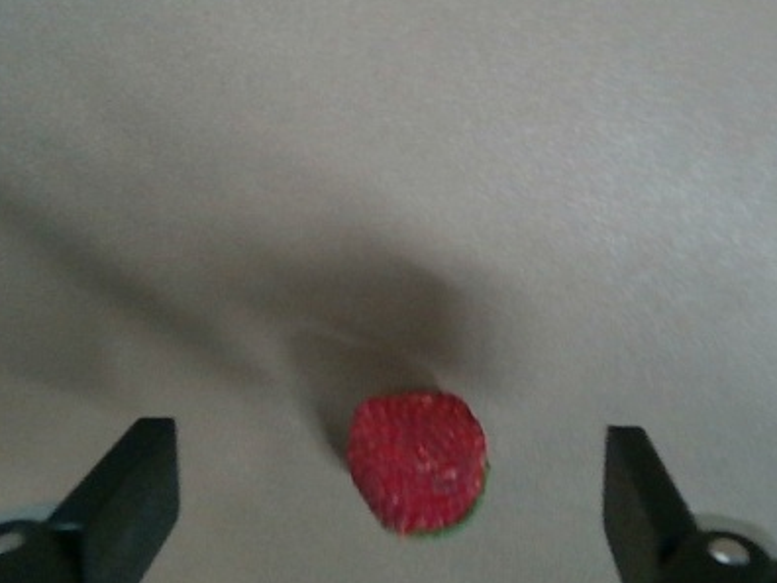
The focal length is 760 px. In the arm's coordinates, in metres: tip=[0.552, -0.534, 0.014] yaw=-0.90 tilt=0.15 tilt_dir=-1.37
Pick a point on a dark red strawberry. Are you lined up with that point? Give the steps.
Dark red strawberry: pixel (418, 440)
Going straight down, the gripper lands at: (392, 470)
Error right in the picture ≈ 0.004 m
Error up in the picture ≈ 0.013 m
Picture right, in the arm's axes = (cos(yaw), sin(yaw)) = (cos(-0.90), sin(-0.90)) = (0.622, -0.783)
Picture up, in the arm's axes = (-sin(yaw), cos(yaw)) = (0.783, 0.622)
Move = error right * picture right + error up * picture up = 0.004 * (0.622, -0.783) + 0.013 * (0.783, 0.622) = (0.013, 0.005) m
New position = tip + move = (0.552, -0.534) + (0.013, 0.005) = (0.565, -0.529) m
Distance to move = sqrt(0.013^2 + 0.005^2) = 0.014 m
Lined up (within 0.02 m)? 0.014 < 0.02, so yes
